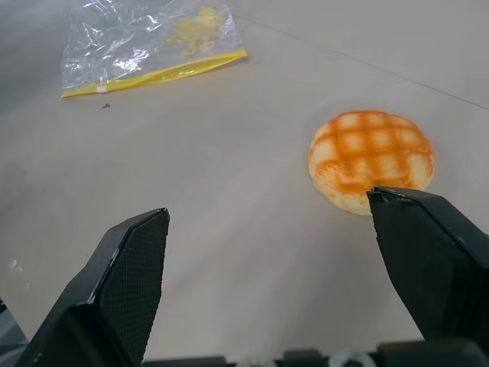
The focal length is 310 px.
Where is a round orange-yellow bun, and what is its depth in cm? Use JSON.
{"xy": [362, 151], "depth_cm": 21.3}
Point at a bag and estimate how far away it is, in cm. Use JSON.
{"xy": [140, 40], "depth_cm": 36.6}
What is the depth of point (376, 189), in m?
0.098
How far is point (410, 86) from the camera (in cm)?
29.3
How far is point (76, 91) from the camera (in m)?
0.339
